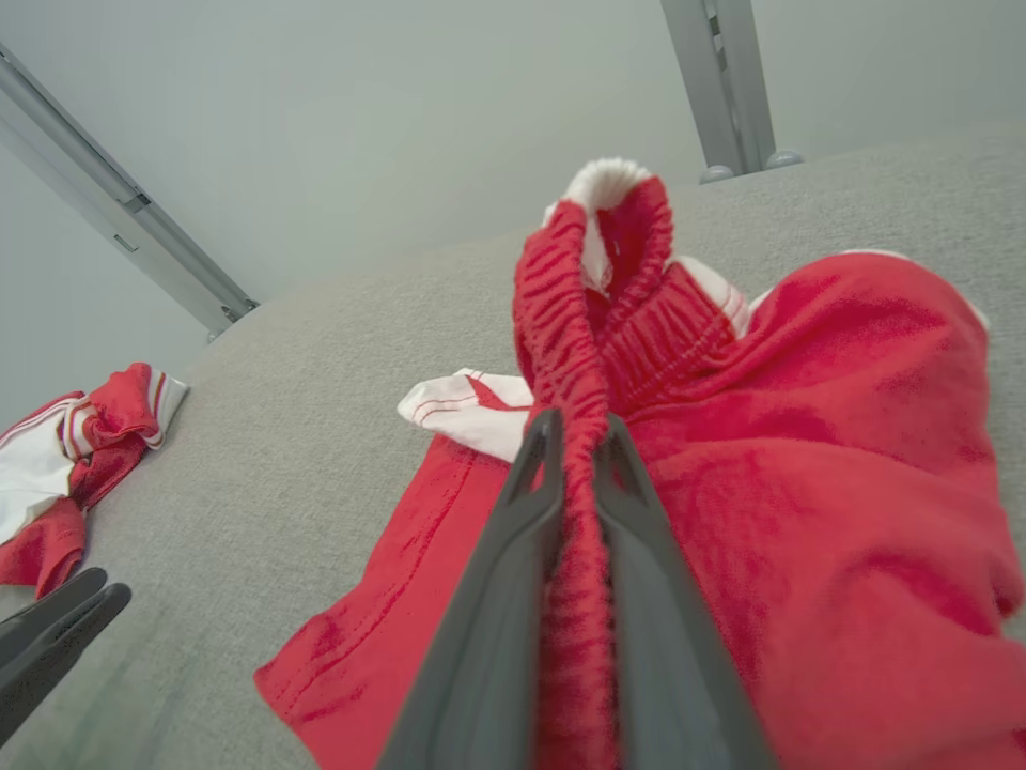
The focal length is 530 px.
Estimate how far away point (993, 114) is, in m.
0.461
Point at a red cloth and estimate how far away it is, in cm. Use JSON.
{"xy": [34, 559], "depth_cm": 33.0}
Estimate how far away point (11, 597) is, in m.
0.349
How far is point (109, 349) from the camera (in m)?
0.864
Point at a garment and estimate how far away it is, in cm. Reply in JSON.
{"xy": [73, 447], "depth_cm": 37.7}
